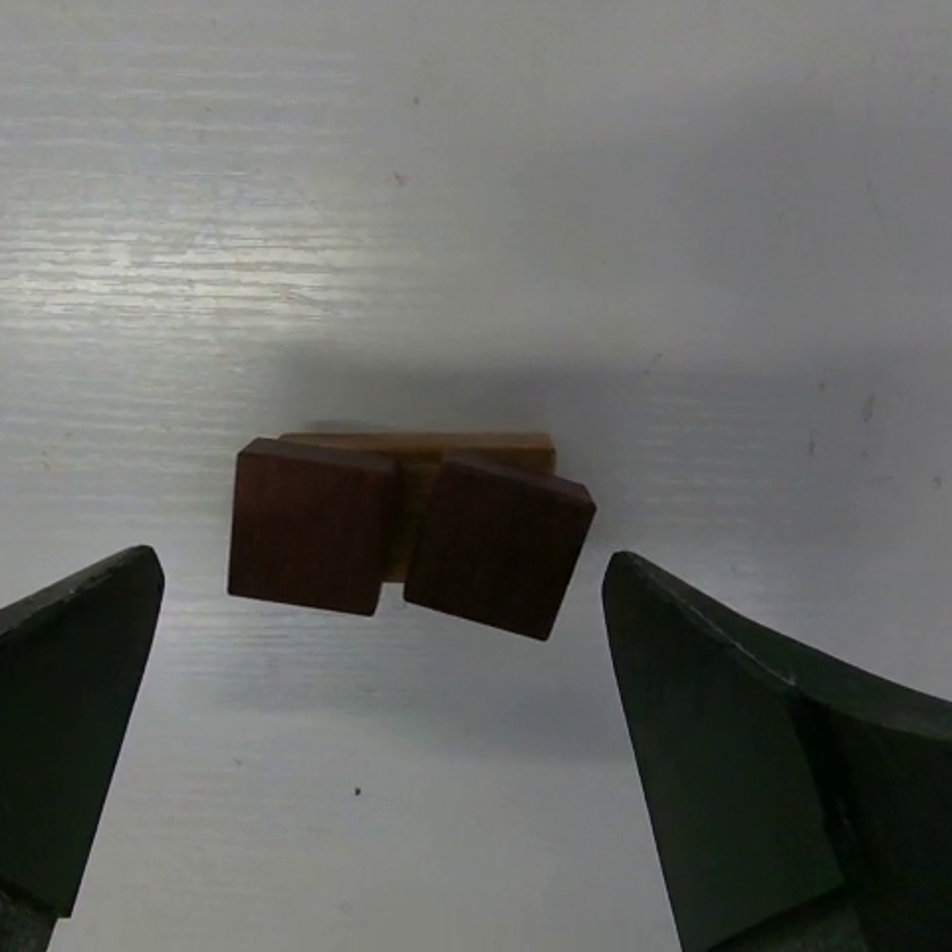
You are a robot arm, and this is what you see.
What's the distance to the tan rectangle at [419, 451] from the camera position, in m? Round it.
Looks like 0.16 m.

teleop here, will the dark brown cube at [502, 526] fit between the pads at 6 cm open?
yes

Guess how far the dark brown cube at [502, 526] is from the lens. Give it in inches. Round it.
About 6 in.

